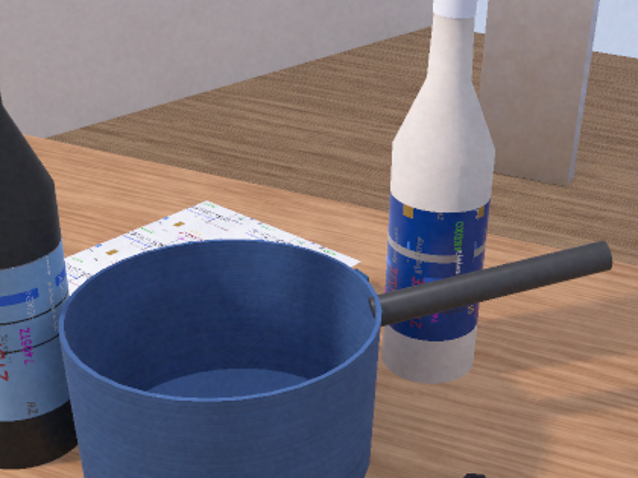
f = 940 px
Tell me the distance from the viewpoint to the pot at pixel (237, 348). Use mm. No need to be exact. Answer: approximately 744 millimeters
How far does the camera sit from point (435, 176)? Use mm. No need to be exact. Answer: approximately 661 millimeters
Report the point-to-point distance between point (401, 182) and the pot at pixel (237, 348). Use mm. No need to be exact. Answer: approximately 186 millimeters
Can you tell how far point (375, 276) is from the camera? Use mm. No need to be exact. Answer: approximately 895 millimeters
What distance separates point (242, 219) from the camera? Use mm. No need to be exact. Answer: approximately 1003 millimeters
